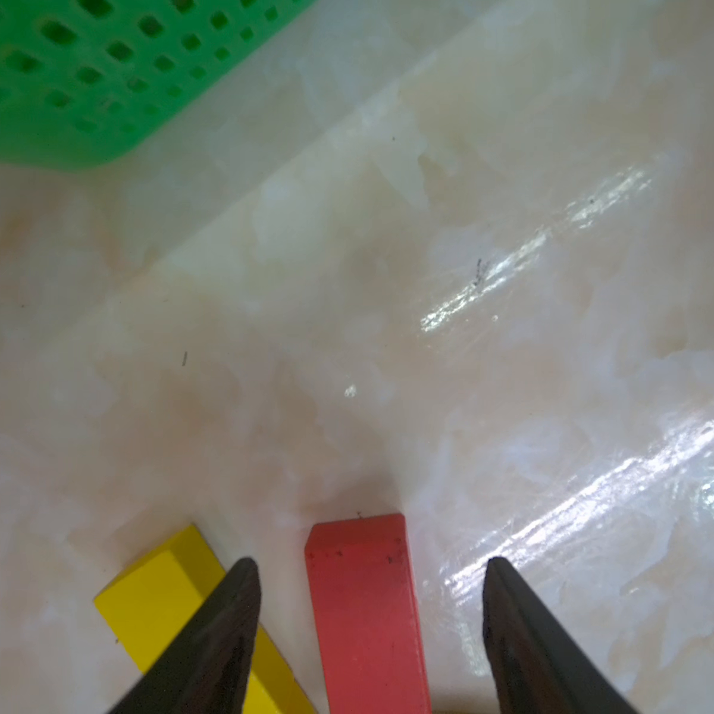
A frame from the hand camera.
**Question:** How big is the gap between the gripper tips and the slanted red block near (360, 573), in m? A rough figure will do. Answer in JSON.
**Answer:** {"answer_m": 0.02}

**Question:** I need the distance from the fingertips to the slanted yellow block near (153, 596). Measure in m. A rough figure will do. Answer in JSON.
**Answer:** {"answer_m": 0.07}

